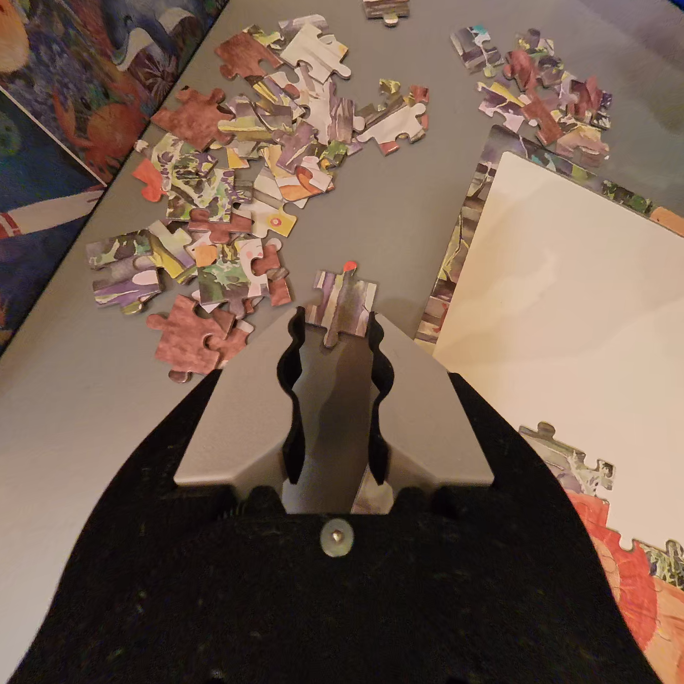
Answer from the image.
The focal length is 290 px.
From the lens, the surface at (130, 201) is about 153 millimetres away.
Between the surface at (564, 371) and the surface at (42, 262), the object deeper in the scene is the surface at (564, 371).
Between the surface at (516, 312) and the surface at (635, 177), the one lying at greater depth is the surface at (635, 177).
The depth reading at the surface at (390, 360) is 100 millimetres.
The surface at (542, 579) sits 45 millimetres from the camera.
